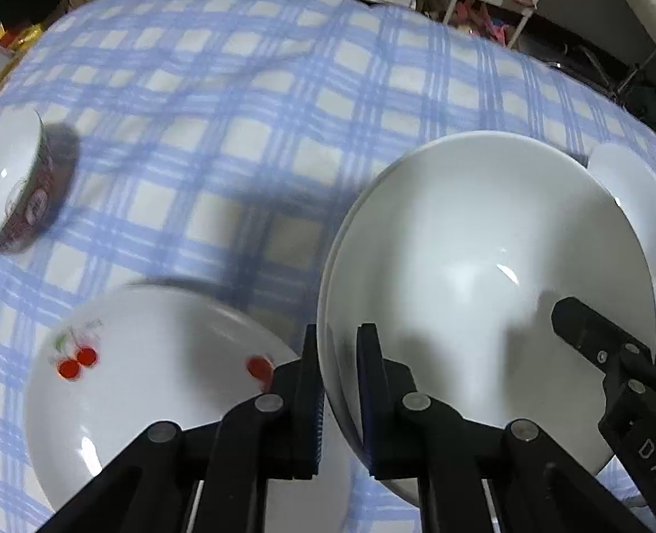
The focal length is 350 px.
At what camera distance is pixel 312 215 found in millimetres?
211

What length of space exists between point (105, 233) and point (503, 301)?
238mm

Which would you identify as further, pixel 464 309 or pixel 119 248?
pixel 119 248

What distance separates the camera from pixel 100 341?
0.527 ft

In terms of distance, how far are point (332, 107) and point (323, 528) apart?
0.876ft

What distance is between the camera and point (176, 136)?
218mm

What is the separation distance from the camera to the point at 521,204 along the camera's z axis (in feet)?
0.46

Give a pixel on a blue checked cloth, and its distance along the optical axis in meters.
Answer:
(245, 63), 0.244 meters

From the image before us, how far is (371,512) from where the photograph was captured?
0.557ft

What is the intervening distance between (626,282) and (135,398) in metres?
0.26

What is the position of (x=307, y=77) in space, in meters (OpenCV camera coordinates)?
(-0.017, -0.140, 0.234)

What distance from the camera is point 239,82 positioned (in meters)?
0.23

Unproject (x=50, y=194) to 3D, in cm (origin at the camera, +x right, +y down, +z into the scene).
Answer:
(-19.1, -4.5, 18.0)

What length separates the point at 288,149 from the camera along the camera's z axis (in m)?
0.22

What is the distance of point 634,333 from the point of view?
0.10m

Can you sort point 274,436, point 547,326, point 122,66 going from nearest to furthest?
point 274,436, point 547,326, point 122,66

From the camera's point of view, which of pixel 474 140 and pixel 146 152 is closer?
pixel 474 140

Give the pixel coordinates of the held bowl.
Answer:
(636, 199)

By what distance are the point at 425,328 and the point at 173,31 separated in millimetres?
330
